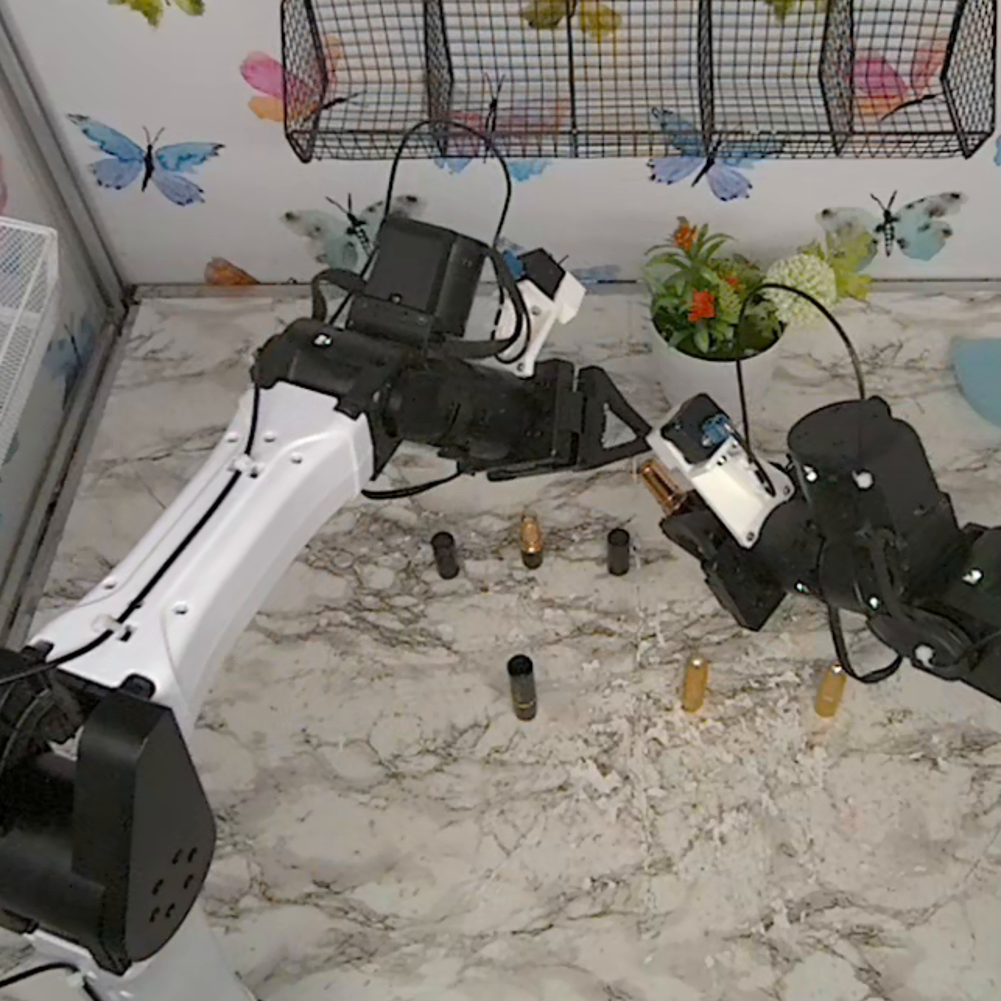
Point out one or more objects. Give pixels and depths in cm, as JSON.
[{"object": "black lipstick", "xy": [525, 695], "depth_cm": 90.5}]
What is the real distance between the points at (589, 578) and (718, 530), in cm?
32.4
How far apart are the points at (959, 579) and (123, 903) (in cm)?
40.9
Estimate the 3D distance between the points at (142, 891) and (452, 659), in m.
0.511
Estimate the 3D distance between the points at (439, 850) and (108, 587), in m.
0.467
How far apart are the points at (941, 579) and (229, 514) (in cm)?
35.3
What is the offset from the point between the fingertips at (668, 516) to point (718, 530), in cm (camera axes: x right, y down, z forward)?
2.6, -0.1, -9.4
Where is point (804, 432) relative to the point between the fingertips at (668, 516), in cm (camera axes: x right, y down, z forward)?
6.7, -6.3, -16.5
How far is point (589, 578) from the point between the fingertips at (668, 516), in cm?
23.0
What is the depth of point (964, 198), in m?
1.204
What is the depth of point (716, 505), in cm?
71.4
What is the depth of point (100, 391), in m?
1.215
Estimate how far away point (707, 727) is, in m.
0.932
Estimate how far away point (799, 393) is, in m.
1.154
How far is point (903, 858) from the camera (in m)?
0.868
